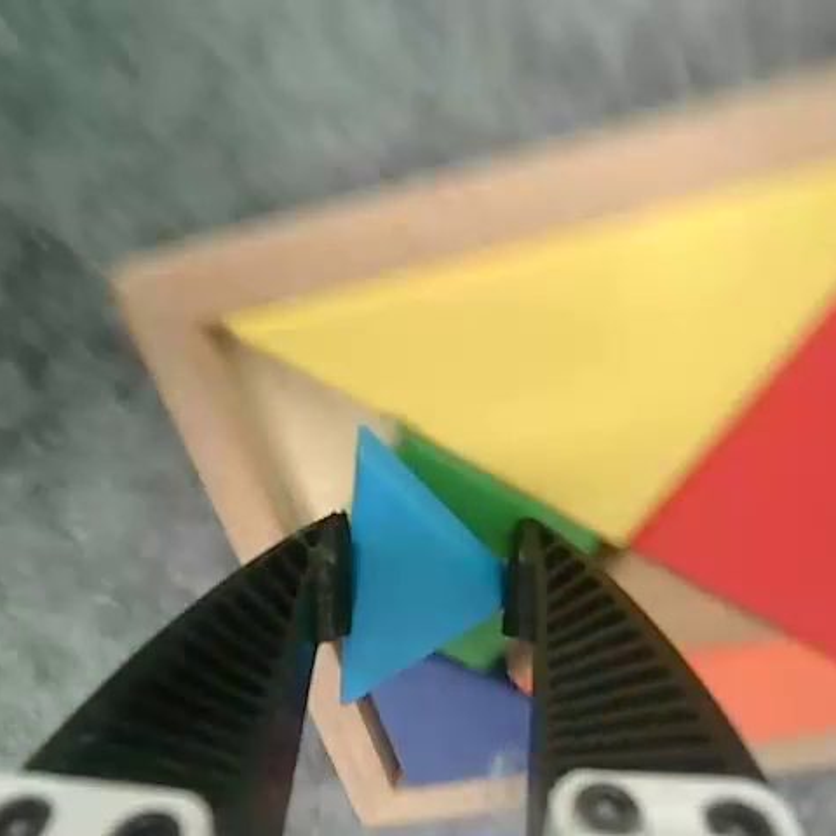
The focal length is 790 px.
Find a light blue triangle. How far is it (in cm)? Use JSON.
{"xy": [425, 575], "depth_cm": 11.2}
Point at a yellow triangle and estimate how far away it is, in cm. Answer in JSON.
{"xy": [579, 357], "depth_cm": 11.3}
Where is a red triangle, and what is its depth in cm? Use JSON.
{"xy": [809, 518], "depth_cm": 12.3}
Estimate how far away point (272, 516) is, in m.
0.127
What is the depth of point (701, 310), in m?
0.108
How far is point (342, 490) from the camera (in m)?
0.133
